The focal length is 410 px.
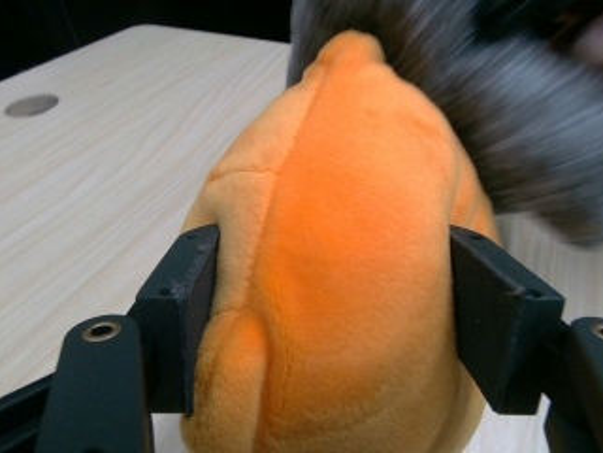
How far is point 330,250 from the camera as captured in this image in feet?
0.26

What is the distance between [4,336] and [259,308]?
0.638 feet

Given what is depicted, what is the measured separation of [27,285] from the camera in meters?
0.23

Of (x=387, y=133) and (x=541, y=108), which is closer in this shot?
(x=387, y=133)

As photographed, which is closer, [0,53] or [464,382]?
[464,382]

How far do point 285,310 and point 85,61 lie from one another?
0.53m

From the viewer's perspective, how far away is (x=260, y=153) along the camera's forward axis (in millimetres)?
91

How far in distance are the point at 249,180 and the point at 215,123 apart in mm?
291

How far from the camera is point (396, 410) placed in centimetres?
7.8

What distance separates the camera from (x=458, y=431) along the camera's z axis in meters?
0.09

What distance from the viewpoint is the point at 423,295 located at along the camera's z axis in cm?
8.0

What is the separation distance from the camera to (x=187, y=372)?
2.83 inches

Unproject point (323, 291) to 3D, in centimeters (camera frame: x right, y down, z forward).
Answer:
(0.4, 1.2, 7.8)

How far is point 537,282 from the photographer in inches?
2.96

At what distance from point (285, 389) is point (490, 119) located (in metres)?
0.10

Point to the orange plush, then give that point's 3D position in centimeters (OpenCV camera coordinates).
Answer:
(336,284), at (0.7, 1.1, 7.8)

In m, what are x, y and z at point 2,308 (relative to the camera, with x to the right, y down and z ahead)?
(-0.163, 0.045, 0.217)
